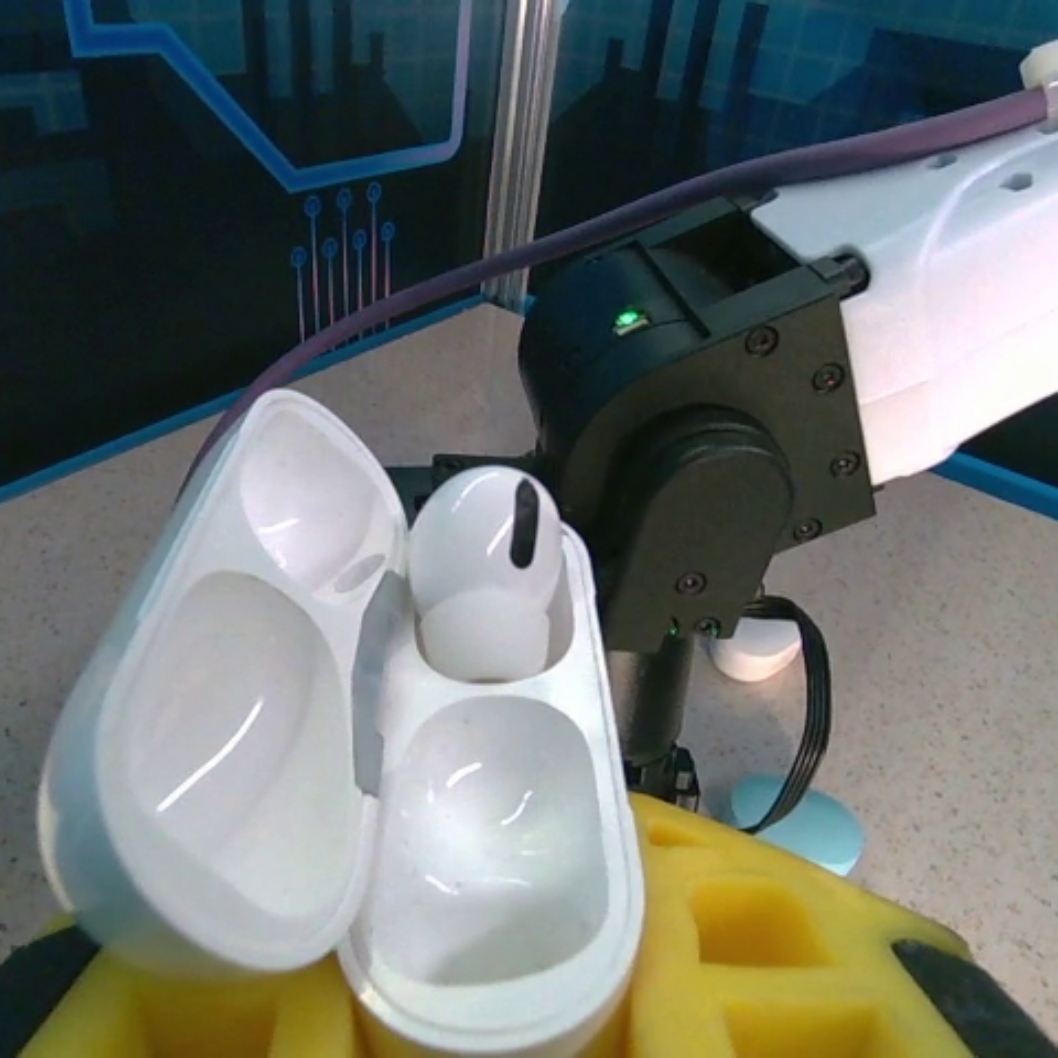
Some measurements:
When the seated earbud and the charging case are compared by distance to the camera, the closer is the charging case.
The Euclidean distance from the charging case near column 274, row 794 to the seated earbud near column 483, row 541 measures 3cm.
